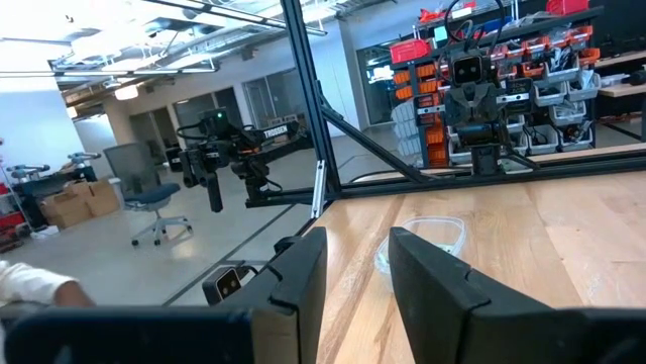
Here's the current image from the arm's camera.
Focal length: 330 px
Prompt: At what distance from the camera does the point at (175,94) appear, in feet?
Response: ~16.5 ft

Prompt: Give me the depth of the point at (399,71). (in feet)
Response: ~8.1 ft

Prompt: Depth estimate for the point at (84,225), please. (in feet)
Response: ~15.9 ft

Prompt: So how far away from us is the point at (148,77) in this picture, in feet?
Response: ~16.2 ft

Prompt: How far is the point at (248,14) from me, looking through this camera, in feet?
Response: ~15.4 ft

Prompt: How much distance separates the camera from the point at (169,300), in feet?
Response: ~7.5 ft

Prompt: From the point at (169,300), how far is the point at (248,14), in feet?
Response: ~13.3 ft

